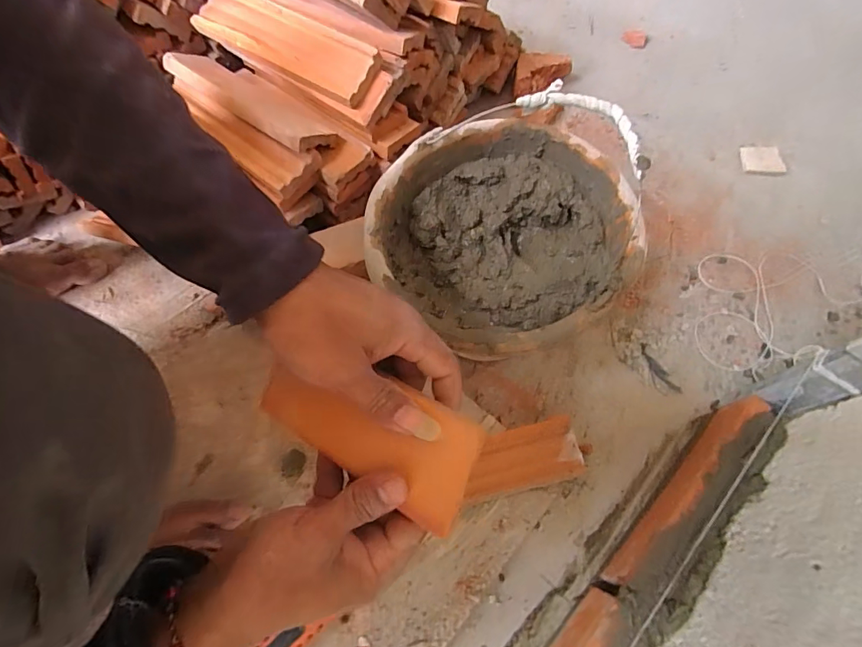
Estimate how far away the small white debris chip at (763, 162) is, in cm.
65.5
